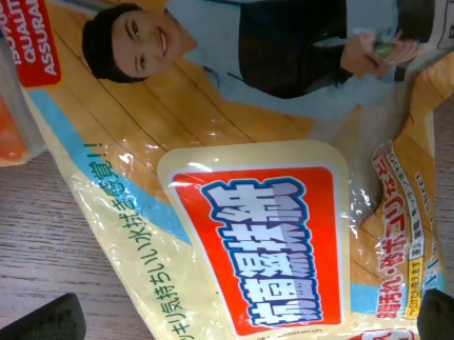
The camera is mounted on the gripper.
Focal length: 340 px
Query: What's the approach distance from the fingertips to the bag at [235, 115]? Give it in inches.
Result: 0.3 inches.
Query: To center the bag at [235, 115] on the gripper's axis, what sideways and vertical motion is required?
1) left 0.1 inches and up 2.1 inches
2) left 0.1 inches and down 2.1 inches
Result: 1
